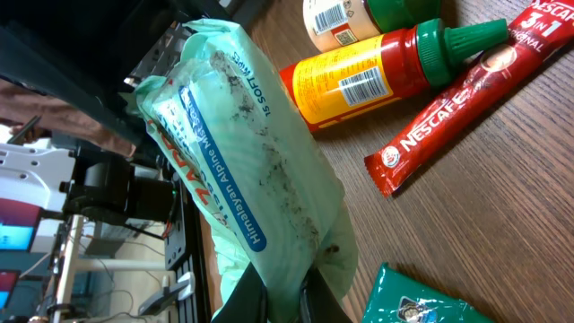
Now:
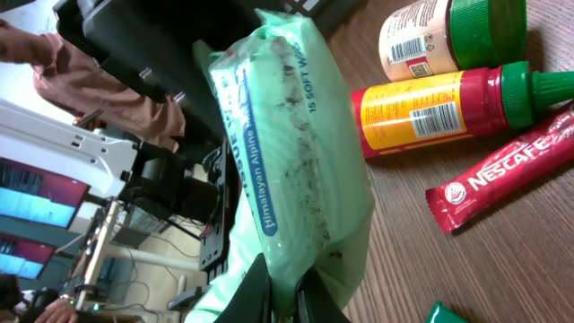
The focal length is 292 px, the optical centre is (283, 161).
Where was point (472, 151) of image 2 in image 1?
[403, 113]
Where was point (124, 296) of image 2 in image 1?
[107, 307]
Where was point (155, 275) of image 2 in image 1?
[136, 281]
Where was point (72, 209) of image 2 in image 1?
[30, 229]
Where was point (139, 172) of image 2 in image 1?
[81, 181]
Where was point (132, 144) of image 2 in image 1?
[68, 151]
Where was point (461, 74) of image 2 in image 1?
[381, 37]
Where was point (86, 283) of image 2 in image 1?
[59, 302]
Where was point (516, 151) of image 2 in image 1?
[438, 108]
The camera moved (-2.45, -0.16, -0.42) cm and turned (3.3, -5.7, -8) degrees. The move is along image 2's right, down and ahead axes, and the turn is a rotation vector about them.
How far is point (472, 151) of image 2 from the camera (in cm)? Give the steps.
Same point in image 1: (403, 113)
Lens distortion: small
Without the rotation = (403, 113) rotated by (-3.3, 5.7, 8) degrees = (442, 148)
Shift in x = 442 − 472 = -30 px
Pixels from centre = 442 − 283 = 159 px
Depth = (focal length × move right − pixels from centre × move ahead) / shift = (292 × (-2.45) − 159 × (-0.42)) / (-30) = (-715.4 − (-66.78)) / (-30) = -648.62 / (-30) = 21.6 cm
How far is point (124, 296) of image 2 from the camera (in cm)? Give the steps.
Same point in image 1: (107, 307)
Lens distortion: small
Without the rotation = (107, 307) rotated by (-3.3, 5.7, 8) degrees = (121, 296)
Shift in x = 121 − 124 = -3 px, too small to triangulate
Estimated depth ≈ 272.7 cm
